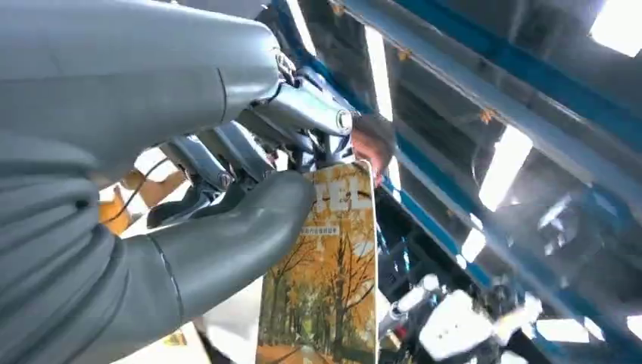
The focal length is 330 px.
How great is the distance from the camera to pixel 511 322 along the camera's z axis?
1.732 metres

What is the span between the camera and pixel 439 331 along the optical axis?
1.822 metres

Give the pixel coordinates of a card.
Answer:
[325, 281]
